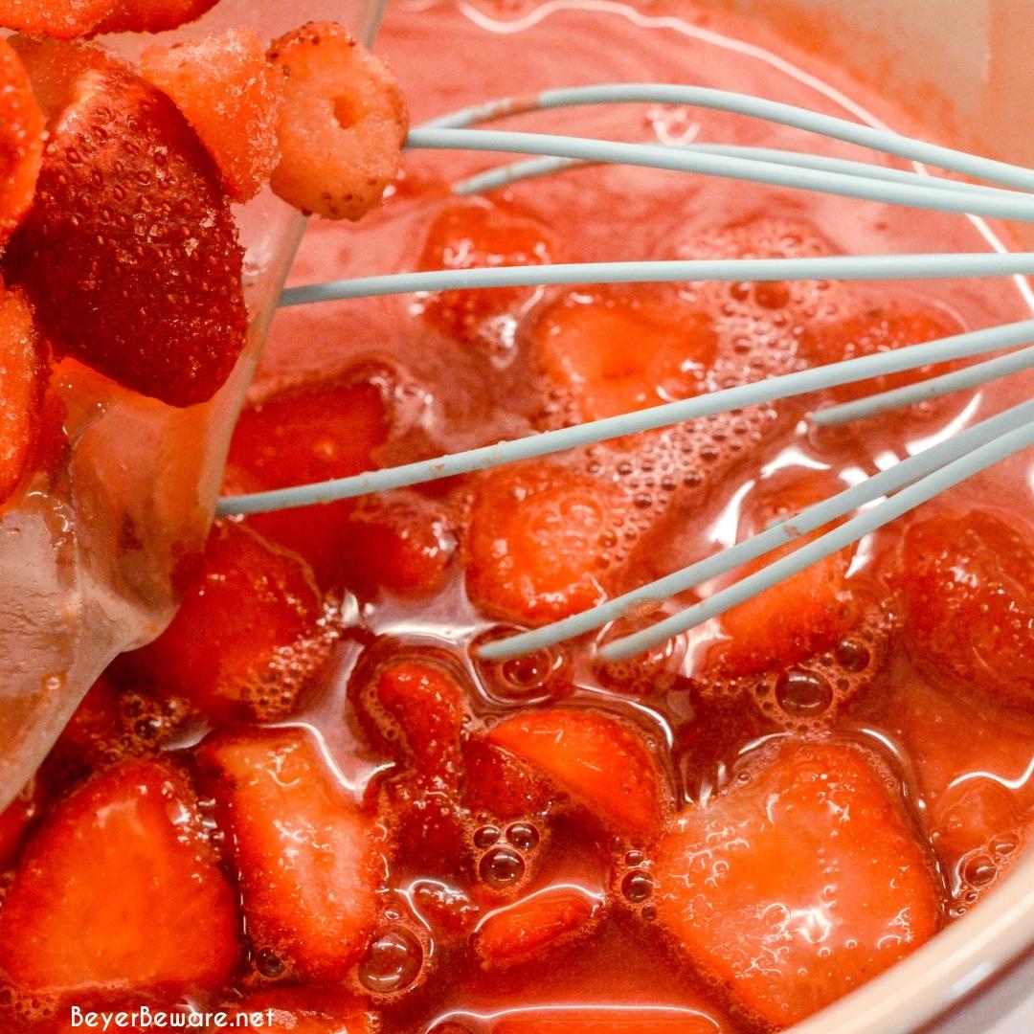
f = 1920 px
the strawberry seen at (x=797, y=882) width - 2.7 centimetres.
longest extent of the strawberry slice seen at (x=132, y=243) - 3.2 centimetres.
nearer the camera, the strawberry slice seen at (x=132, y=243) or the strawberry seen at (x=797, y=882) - The strawberry slice.
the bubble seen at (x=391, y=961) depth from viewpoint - 20.4 centimetres.
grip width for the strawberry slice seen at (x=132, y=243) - 2.1 centimetres.
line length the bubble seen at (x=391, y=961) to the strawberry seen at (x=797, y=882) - 4.4 centimetres.
